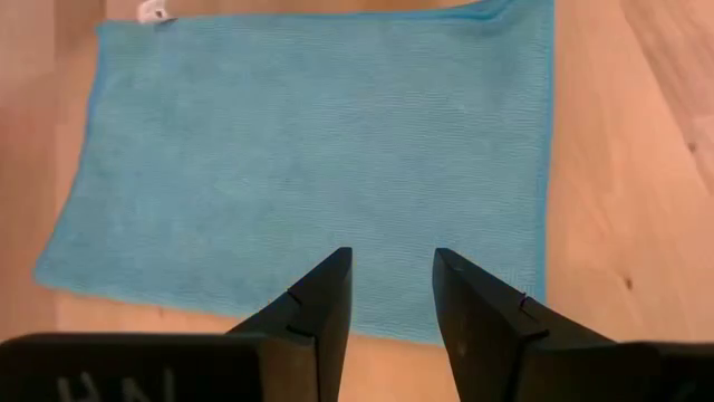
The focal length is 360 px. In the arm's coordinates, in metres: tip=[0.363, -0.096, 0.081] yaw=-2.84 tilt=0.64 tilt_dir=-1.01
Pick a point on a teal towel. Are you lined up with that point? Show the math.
Teal towel: pixel (301, 134)
Where the gripper would land if lowered vertically: (411, 283)
Error right in the picture ≈ -0.063 m
Error up in the picture ≈ 0.090 m
Picture right, in the arm's axes = (cos(yaw), sin(yaw)) = (cos(-2.84), sin(-2.84)) = (-0.955, -0.297)
Picture up, in the arm's axes = (-sin(yaw), cos(yaw)) = (0.297, -0.955)
Move = error right × picture right + error up × picture up = -0.063 × (-0.955, -0.297) + 0.090 × (0.297, -0.955) = (0.087, -0.067) m
New position = tip + move = (0.363, -0.096) + (0.087, -0.067) = (0.450, -0.163) m
Length of the move = √(0.087² + (-0.067)²) = 0.110 m
Lined up (within 0.02 m)? 0.110 ≥ 0.02, so no
